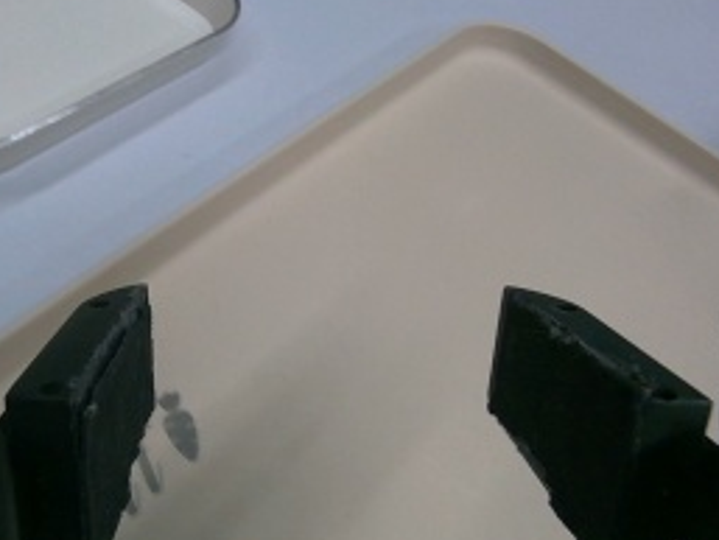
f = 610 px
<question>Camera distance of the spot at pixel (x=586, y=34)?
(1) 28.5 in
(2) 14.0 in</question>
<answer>2</answer>
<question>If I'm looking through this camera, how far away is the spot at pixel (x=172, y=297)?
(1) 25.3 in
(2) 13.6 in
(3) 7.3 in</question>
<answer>3</answer>
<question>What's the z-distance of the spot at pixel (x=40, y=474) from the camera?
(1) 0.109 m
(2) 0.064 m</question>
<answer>2</answer>
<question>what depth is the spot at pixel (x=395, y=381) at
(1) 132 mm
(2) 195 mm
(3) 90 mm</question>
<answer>2</answer>
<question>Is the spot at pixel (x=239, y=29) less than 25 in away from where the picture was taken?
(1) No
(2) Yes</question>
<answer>2</answer>
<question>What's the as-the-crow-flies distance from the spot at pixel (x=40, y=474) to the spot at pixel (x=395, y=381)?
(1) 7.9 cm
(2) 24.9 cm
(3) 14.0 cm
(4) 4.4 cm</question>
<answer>3</answer>
